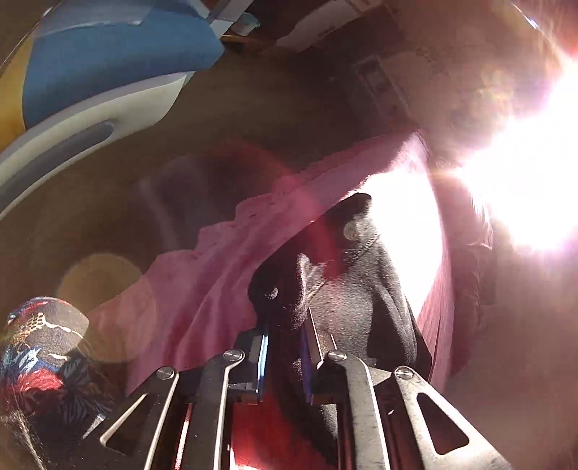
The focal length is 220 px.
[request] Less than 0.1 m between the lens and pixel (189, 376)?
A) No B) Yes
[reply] B) Yes
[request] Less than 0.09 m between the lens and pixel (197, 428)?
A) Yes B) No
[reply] A) Yes
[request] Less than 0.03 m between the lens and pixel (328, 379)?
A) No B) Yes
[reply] A) No
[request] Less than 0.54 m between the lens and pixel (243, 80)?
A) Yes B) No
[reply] B) No
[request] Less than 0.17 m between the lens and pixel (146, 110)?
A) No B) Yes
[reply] A) No
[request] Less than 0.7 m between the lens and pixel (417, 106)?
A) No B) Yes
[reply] A) No
